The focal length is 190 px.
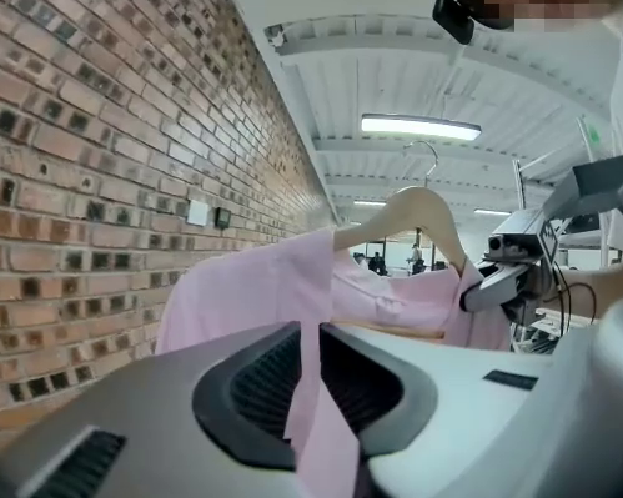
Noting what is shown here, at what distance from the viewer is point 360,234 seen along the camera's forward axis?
190mm

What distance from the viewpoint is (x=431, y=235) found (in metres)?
0.197

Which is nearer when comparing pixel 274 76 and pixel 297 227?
pixel 274 76

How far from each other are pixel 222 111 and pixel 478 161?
11.211ft

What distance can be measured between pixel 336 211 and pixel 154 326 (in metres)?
4.324

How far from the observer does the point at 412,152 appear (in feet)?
7.682

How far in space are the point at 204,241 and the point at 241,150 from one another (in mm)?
533

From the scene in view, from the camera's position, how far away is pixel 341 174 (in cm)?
376.0

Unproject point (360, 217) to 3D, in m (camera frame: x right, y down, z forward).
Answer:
(1.180, -0.745, 4.405)

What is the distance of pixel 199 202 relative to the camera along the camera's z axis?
2.227 ft

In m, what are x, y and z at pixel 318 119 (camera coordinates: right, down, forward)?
(0.101, -1.703, 2.119)

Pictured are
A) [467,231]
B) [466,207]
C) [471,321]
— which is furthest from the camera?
[467,231]

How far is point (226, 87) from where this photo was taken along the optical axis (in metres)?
0.652

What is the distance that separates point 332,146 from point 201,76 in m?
2.372

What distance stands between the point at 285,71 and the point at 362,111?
3.578 ft

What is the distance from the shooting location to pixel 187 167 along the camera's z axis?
0.588 m

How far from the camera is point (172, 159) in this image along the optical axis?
515 millimetres

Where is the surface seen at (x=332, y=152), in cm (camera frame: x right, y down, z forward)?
(33.4, -149.2, 267.1)

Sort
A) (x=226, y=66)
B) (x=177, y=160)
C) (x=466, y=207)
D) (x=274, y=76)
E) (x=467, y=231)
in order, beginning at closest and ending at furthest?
(x=177, y=160) < (x=226, y=66) < (x=274, y=76) < (x=466, y=207) < (x=467, y=231)

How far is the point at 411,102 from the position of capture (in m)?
1.598

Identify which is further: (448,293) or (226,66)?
(226,66)

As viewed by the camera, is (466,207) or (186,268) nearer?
(186,268)

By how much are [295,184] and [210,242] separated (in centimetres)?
131.9
